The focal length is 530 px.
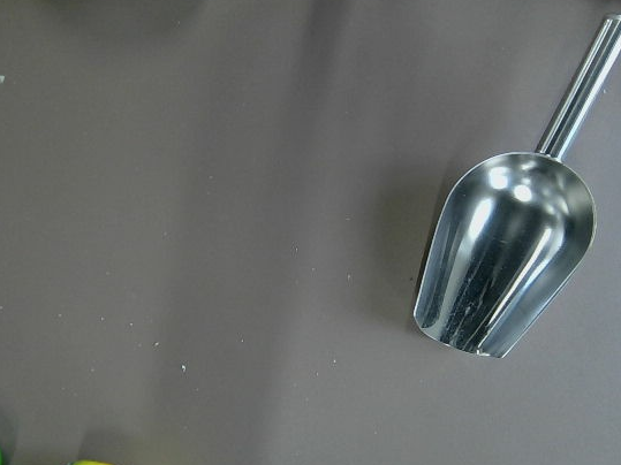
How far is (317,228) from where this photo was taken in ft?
1.284

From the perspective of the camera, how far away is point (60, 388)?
41.0 cm

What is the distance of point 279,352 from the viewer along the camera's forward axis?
1.299ft

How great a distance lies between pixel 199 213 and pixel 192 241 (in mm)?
21

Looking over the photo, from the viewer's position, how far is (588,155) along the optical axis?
0.374 meters

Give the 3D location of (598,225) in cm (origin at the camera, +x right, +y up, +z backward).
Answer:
(20.6, 0.5, -37.4)

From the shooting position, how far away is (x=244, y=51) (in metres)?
0.393

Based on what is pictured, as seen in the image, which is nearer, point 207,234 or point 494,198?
point 494,198

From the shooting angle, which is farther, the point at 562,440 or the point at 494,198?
the point at 562,440

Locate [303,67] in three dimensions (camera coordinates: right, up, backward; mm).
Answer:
(-5, 120, -390)

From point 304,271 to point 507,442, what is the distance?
0.194 metres

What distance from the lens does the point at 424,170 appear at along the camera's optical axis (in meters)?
0.384

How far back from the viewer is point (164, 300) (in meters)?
0.402

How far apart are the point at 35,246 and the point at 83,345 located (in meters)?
0.083

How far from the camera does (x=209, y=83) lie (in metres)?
0.396

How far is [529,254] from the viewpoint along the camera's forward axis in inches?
13.86

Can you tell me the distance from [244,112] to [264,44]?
5.1cm

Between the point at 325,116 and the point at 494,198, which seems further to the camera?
the point at 325,116

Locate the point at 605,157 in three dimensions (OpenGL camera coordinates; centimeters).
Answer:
(21.0, 5.4, -37.3)

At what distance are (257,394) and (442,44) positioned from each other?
0.290 m

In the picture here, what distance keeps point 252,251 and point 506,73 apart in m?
0.224
